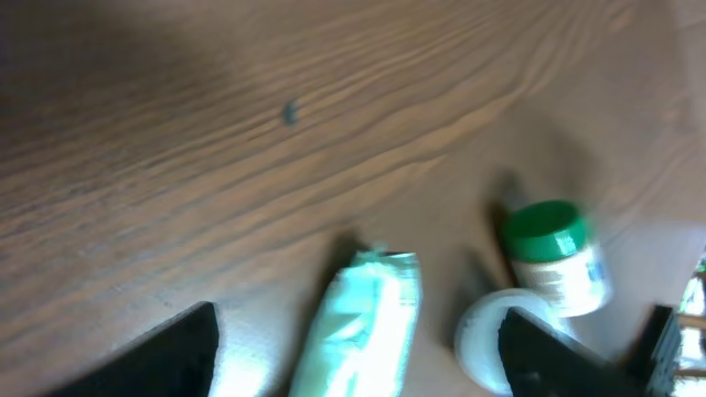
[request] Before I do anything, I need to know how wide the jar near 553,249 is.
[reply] Roughly 67 mm.
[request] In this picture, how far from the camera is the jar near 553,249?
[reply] Roughly 287 mm.
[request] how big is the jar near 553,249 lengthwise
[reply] Roughly 97 mm.
